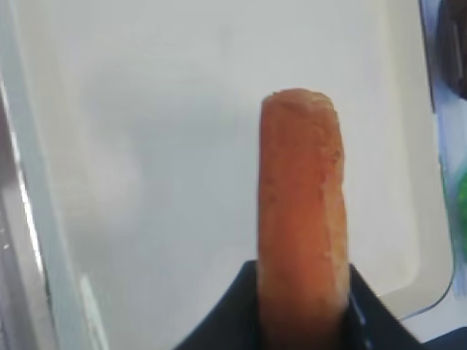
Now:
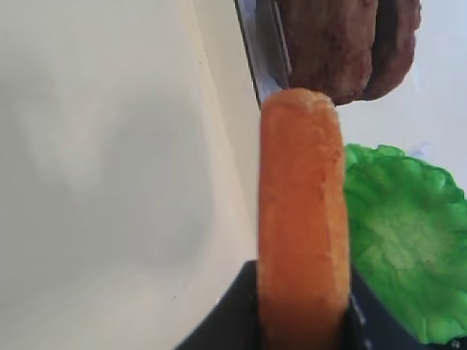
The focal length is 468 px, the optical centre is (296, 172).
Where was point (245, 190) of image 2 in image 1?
[413, 170]
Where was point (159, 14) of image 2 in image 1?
[364, 31]
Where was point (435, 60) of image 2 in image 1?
out of view
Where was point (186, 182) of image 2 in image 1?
[369, 156]
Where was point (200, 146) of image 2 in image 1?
[382, 130]
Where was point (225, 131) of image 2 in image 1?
[402, 122]
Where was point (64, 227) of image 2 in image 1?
hidden
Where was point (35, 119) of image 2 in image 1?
hidden
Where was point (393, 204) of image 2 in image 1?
out of view
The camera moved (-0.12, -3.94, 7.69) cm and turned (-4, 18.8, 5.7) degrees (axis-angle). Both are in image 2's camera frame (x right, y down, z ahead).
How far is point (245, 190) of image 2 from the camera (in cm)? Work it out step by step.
Same point in image 1: (413, 170)
Lens distortion: small
Corrected for the turn = (413, 170) rotated by (4, -18.8, -5.7) degrees = (255, 134)
Parallax in y = 134 - 190 = -56 px
Pixels from centre = 134 - 172 = -38 px
Depth = (focal length * move down - pixels from centre * move ahead) / parallax = (468 * (-3.94) - (-38) * 7.69) / (-56) = (-1843.92 - (-292.22)) / (-56) = -1551.7 / (-56) = 27.7 cm
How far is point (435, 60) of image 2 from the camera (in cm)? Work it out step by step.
Same point in image 1: out of view, so can't triangulate
Depth by eye: about 43.1 cm
